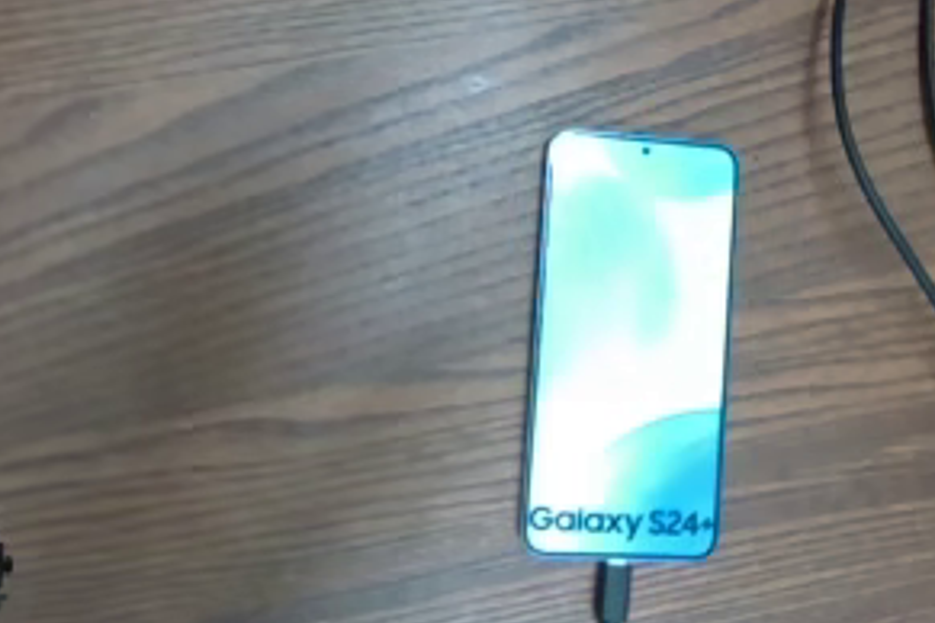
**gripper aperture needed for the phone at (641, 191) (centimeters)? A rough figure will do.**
7 centimeters

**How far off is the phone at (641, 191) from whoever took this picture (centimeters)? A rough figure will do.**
40 centimeters

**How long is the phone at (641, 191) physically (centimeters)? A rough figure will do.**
16 centimeters

